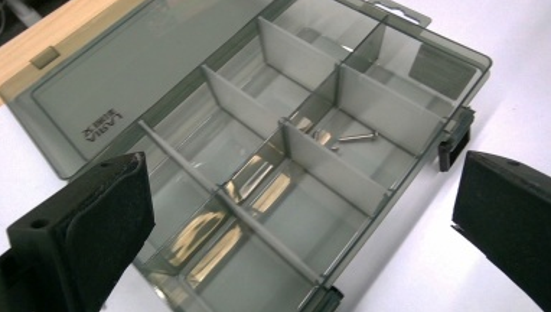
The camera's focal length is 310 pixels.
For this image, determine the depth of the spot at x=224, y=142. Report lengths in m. Approximately 0.207m
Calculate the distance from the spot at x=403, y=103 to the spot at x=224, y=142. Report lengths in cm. Approximately 11.1cm
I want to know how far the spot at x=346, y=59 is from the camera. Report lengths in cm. Approximately 17.5cm
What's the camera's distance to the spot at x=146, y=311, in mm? Approximately 168mm
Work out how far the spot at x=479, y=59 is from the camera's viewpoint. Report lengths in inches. Approximately 6.5in
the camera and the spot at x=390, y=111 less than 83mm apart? No
